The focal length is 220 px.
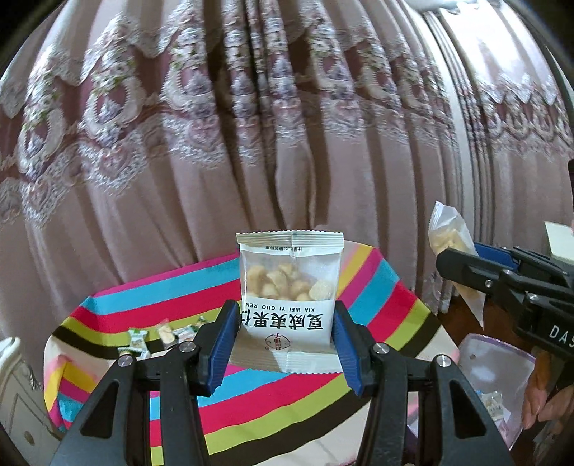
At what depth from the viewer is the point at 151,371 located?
69mm

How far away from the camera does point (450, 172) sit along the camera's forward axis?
78.2cm

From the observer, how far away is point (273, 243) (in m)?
0.117

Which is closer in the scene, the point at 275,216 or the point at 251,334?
the point at 251,334

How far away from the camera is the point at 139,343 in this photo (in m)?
0.476

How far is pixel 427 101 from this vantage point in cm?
65.4

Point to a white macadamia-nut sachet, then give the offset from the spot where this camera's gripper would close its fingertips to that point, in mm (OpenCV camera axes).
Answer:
(290, 286), offset (4, -14, -14)

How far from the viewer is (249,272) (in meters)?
0.120

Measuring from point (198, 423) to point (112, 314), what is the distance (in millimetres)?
688

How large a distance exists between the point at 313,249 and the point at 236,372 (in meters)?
0.410

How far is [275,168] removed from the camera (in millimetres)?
625

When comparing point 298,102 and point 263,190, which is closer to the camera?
point 298,102

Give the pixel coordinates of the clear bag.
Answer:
(498, 376)

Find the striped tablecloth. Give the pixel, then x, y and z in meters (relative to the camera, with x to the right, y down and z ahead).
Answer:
(377, 305), at (0.223, 0.135, 0.484)

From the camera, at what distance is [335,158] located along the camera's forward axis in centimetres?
62.3

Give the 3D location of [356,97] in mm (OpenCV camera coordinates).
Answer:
(228, -476, 554)

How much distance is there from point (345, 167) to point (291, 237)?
58.7 centimetres

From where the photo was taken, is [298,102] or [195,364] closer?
[195,364]

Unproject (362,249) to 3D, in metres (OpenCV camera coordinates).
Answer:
(0.208, 0.003, 0.559)

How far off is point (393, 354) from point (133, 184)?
651 mm
